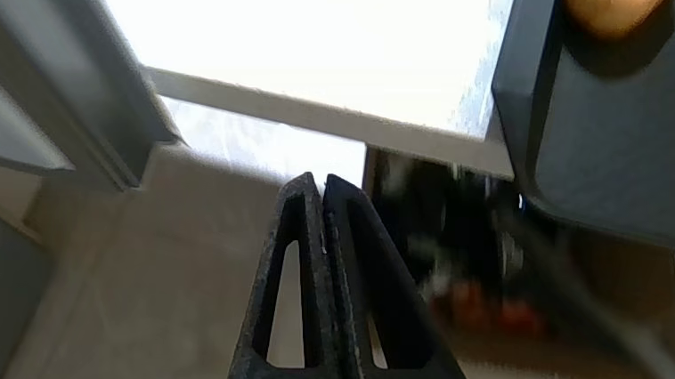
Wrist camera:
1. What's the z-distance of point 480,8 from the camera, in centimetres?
43.1 cm
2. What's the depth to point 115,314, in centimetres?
121.3 cm
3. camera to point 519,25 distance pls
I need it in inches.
15.5 in
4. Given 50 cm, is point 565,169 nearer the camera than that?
yep
